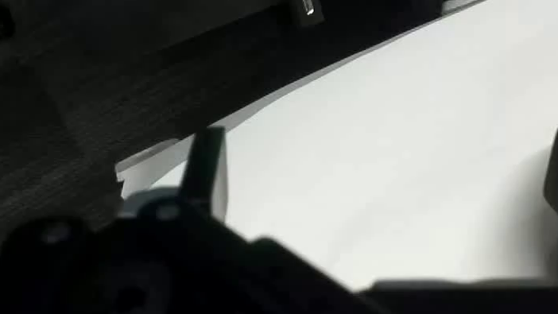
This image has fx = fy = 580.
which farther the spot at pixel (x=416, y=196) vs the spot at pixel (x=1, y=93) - The spot at pixel (x=1, y=93)
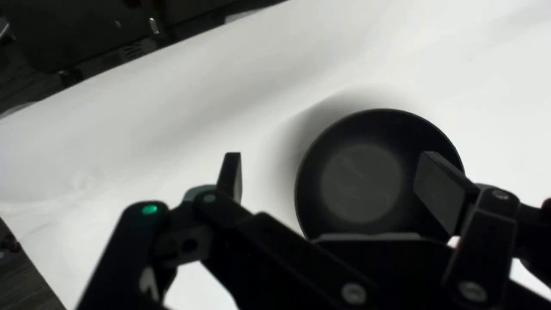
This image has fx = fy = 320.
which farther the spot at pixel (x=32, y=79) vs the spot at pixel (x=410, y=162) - The spot at pixel (x=32, y=79)
